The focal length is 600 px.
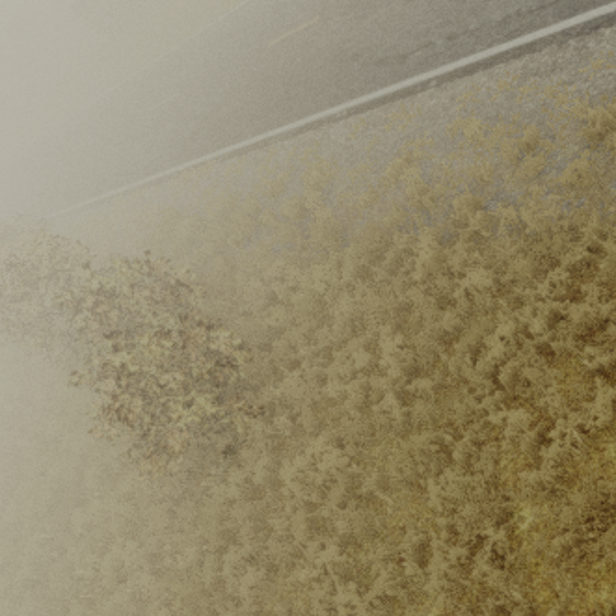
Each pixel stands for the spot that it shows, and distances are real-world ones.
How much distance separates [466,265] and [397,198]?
237cm

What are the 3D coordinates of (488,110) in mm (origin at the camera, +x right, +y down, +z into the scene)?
(3143, -3321, 10372)

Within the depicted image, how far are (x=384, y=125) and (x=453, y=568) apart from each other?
29.4 ft

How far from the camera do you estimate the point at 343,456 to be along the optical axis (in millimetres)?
8794

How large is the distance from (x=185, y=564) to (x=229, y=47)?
16775 millimetres

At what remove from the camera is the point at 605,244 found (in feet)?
23.9

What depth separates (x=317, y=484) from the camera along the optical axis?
881 centimetres

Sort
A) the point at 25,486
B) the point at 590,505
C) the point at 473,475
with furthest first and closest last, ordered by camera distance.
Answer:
the point at 25,486 > the point at 473,475 > the point at 590,505

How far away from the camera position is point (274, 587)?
8.61 m

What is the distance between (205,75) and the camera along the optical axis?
21.2 m

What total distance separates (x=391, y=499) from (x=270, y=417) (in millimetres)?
3169

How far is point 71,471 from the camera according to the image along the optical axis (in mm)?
14012

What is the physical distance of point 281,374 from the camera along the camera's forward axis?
11.1 meters

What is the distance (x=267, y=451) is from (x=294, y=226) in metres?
4.80

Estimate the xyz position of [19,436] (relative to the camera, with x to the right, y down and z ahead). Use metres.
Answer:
(-8.32, 3.87, 18.04)

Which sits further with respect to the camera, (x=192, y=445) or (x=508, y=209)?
(x=192, y=445)

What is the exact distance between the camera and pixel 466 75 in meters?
11.2

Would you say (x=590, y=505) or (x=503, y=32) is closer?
(x=590, y=505)

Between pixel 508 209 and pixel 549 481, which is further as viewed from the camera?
pixel 508 209

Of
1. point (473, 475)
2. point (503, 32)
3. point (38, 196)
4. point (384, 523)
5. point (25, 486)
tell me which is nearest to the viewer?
point (473, 475)

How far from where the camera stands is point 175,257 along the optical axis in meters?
16.3

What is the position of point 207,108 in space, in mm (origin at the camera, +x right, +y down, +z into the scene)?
(-2952, -5979, 19579)

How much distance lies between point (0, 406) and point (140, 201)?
799 cm
